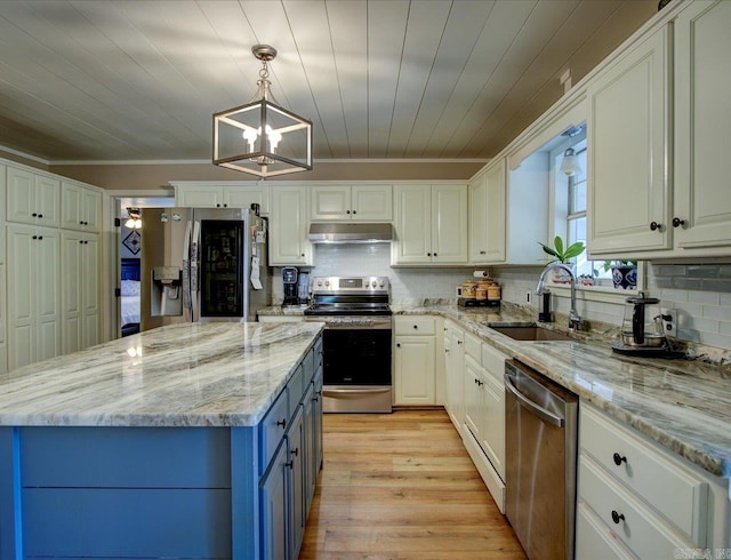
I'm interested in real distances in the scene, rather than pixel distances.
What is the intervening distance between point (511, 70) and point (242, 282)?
2561 mm

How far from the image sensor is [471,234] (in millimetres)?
3727

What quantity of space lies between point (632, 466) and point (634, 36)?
145 cm

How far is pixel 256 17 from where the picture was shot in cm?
179

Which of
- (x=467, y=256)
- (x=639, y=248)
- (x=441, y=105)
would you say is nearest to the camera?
(x=639, y=248)

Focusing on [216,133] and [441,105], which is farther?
[441,105]

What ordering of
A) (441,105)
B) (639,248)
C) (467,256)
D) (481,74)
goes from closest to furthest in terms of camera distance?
(639,248), (481,74), (441,105), (467,256)

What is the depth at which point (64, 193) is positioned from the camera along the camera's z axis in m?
3.56

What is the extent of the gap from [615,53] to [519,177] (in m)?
1.28

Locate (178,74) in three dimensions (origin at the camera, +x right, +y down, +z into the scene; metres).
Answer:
(-1.14, -1.25, 2.33)

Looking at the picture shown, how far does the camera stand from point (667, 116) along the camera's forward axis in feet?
4.09

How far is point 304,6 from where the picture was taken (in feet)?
5.65

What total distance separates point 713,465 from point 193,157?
4.43 meters

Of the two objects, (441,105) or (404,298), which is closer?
(441,105)

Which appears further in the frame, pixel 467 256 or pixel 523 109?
pixel 467 256

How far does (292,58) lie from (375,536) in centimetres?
255

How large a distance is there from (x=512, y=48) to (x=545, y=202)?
114 centimetres

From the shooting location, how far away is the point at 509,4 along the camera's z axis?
5.65ft

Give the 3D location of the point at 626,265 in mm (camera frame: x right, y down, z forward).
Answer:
(1335, -73, 1953)

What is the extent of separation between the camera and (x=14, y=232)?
3.05 metres

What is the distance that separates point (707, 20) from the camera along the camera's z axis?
1.11 meters

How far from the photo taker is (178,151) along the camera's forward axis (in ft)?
12.6

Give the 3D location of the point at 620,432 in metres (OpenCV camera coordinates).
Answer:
(0.69, 0.42, 1.04)
